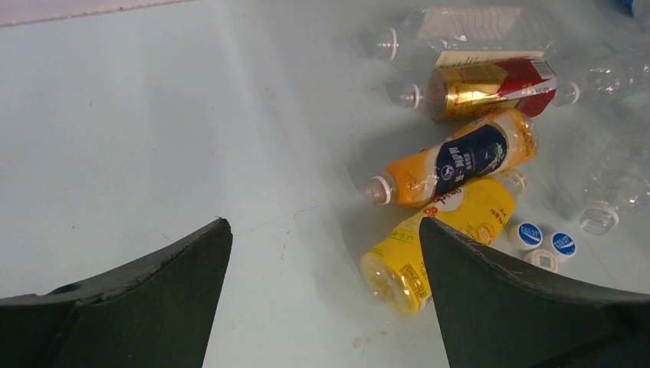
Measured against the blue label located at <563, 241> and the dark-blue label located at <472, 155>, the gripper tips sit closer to the dark-blue label.
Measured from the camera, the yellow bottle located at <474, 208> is 33.1 cm away.
